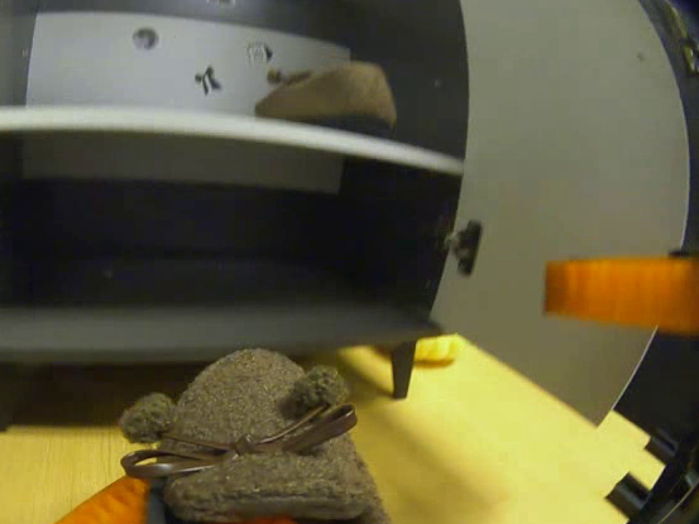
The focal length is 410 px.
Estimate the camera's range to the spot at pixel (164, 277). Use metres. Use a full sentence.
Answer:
Relative to the camera, the spot at pixel (164, 277) sits at a depth of 0.423 metres.
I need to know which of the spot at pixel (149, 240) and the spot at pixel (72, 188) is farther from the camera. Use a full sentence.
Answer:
Seen from the camera, of the spot at pixel (149, 240) and the spot at pixel (72, 188) the further one is the spot at pixel (149, 240).
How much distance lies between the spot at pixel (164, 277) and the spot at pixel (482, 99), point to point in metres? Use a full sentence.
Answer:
Taking depth into account, the spot at pixel (164, 277) and the spot at pixel (482, 99) are 0.436 metres apart.
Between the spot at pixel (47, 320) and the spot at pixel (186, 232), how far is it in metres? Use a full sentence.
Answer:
The straight-line distance between the spot at pixel (186, 232) and the spot at pixel (47, 320) is 0.279 metres.
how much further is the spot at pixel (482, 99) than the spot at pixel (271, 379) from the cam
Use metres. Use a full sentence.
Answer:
The camera's distance to the spot at pixel (482, 99) is greater than its distance to the spot at pixel (271, 379) by 0.255 metres.
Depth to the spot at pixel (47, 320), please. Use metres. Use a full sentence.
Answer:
The spot at pixel (47, 320) is at a depth of 0.264 metres.
